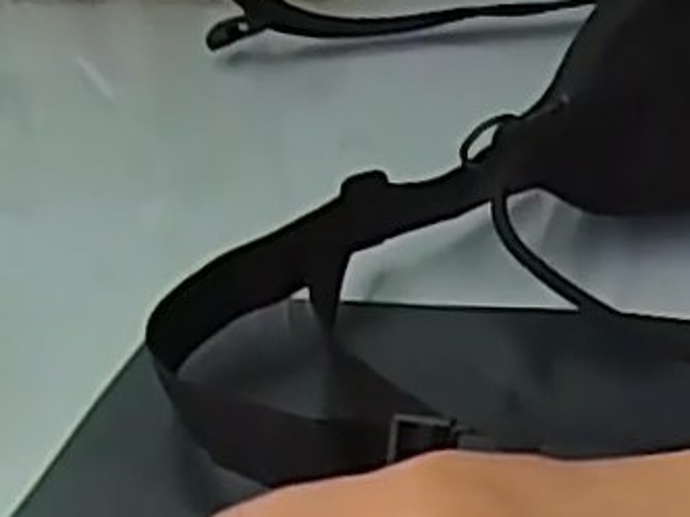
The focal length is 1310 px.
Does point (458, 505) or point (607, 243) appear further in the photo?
point (607, 243)

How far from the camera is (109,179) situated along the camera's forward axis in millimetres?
1187

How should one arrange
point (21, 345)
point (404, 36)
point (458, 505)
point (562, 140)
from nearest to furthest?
point (458, 505) < point (562, 140) < point (404, 36) < point (21, 345)

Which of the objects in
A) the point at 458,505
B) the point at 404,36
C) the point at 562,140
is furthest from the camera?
the point at 404,36

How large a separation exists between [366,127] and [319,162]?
0.375 ft

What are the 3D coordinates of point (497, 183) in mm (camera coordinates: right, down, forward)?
(57, -28, 490)

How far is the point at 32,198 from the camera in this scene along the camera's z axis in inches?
45.87

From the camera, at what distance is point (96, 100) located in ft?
3.646

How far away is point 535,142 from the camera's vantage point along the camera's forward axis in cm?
48.7

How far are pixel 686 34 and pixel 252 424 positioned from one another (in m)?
0.228

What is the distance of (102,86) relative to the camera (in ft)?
3.619

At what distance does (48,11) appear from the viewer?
969mm

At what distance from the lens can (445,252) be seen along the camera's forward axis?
50.7cm

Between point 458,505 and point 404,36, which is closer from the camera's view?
point 458,505

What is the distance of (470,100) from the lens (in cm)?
82.0

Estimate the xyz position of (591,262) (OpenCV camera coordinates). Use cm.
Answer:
(10.0, 0.2, 52.3)

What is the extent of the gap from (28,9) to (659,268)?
62.1 cm

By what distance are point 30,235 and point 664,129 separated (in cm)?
80.6

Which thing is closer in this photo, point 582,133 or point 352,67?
point 582,133

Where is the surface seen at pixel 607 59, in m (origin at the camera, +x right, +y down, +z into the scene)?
(0.101, -0.077, 0.498)

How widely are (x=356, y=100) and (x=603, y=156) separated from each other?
0.350m

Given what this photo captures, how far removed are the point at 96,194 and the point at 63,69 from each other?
0.514 ft

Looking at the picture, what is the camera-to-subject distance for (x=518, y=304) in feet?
1.560
